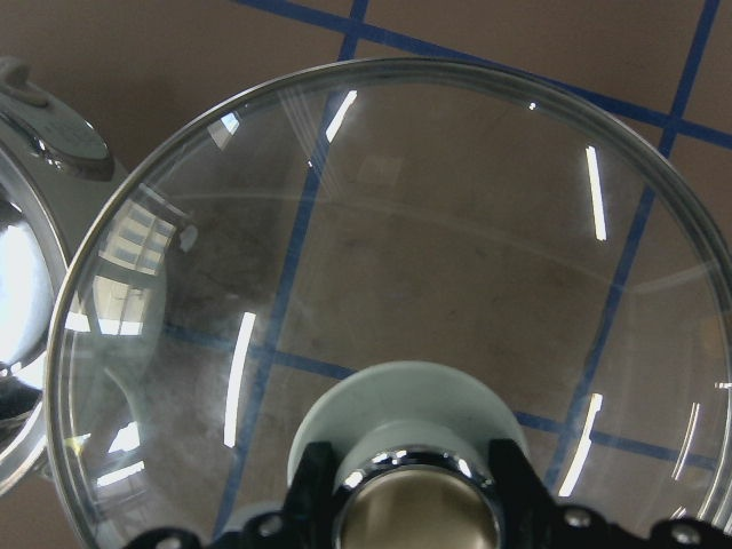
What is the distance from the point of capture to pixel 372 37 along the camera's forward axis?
0.360 m

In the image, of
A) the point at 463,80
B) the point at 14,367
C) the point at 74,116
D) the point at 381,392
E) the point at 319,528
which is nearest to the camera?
the point at 319,528

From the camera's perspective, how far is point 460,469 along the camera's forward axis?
0.403 feet

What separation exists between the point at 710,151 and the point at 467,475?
0.364 meters

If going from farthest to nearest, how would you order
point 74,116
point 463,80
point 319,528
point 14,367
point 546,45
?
point 546,45 > point 14,367 > point 74,116 > point 463,80 > point 319,528

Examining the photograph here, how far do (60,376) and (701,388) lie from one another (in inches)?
10.52

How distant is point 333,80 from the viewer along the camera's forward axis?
0.195m

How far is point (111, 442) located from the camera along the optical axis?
0.201 metres

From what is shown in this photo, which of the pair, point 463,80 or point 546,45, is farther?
point 546,45

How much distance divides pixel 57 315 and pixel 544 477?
0.271m

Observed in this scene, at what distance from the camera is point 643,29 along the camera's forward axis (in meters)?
0.365

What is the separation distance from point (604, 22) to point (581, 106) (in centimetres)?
21.6

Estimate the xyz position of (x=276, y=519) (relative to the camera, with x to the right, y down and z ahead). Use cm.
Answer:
(-2.0, 5.1, 10.7)

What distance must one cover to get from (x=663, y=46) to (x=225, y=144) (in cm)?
32.6

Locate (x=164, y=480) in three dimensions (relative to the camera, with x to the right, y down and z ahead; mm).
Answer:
(-83, 84, 210)

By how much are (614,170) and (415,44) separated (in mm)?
201

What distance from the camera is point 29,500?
0.397 meters

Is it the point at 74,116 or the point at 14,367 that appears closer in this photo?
the point at 74,116

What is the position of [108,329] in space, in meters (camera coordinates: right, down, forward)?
(-0.101, 0.023, 0.201)

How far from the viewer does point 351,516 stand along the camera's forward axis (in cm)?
11.9

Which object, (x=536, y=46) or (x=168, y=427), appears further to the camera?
(x=536, y=46)

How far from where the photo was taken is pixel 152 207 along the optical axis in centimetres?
19.9

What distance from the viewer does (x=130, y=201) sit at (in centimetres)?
19.4
